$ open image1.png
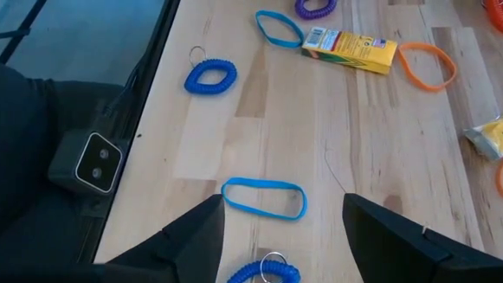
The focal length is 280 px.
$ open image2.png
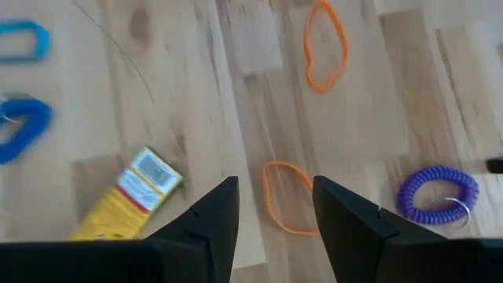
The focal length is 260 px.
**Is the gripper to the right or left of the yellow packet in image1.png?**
left

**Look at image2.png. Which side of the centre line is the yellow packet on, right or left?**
left

